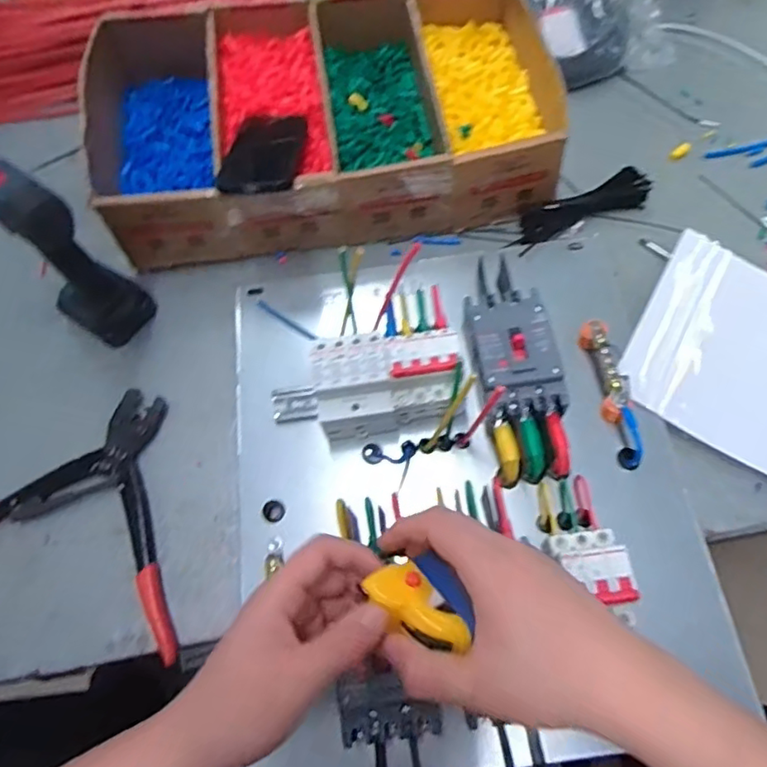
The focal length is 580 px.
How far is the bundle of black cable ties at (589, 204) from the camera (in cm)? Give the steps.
Edges: (520, 228), (652, 182)
Actual size ≈ 16.7 cm
Apparent size = √((652 - 520)² + (228 - 182)²) = 140 px
Distance = focal length × actual size / apparent size = 580 × 16.7 / 140 = 69.2 cm
